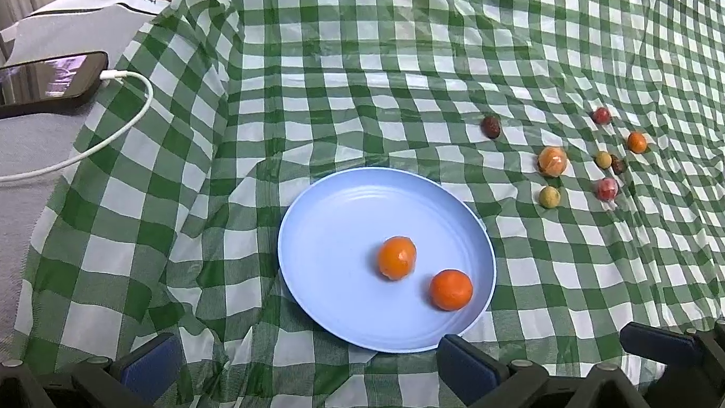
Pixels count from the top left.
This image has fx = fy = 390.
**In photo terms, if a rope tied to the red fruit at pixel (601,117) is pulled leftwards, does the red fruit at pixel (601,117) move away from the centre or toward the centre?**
toward the centre

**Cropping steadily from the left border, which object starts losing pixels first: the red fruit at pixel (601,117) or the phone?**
the phone

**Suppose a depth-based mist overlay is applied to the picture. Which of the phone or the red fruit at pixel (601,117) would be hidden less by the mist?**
the phone

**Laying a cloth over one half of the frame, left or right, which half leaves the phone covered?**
left

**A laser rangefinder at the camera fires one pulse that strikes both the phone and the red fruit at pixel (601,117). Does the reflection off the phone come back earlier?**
yes

